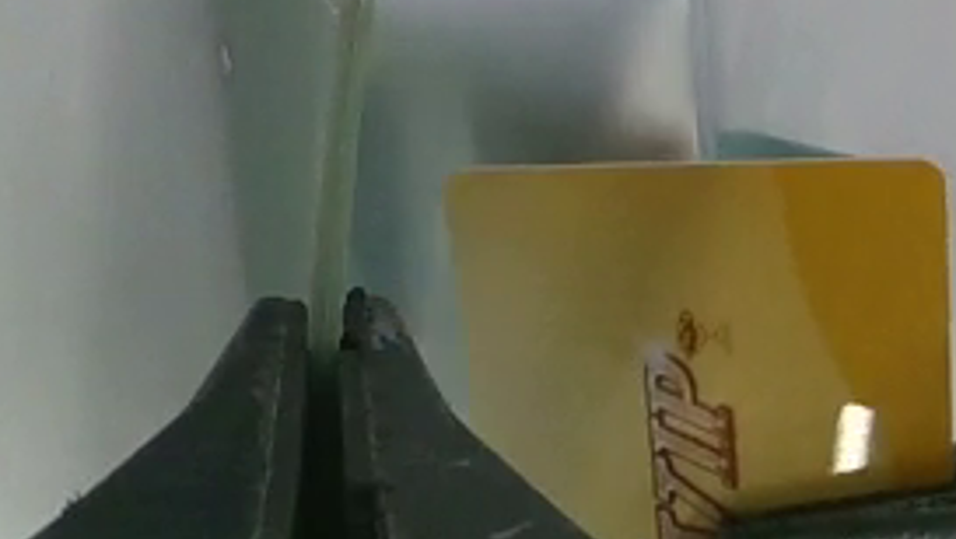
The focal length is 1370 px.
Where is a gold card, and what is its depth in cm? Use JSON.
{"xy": [702, 344], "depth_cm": 15.4}
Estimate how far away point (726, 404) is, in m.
0.154
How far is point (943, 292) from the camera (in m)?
0.141
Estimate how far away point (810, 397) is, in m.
0.149
